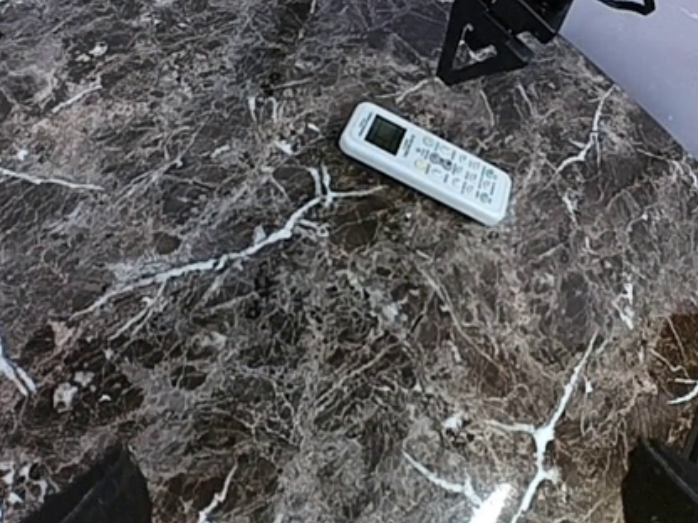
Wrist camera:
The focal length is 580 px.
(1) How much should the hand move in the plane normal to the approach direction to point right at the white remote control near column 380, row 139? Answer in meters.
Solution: left by 0.001, down by 0.055
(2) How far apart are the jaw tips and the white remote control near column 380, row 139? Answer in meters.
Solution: 0.332
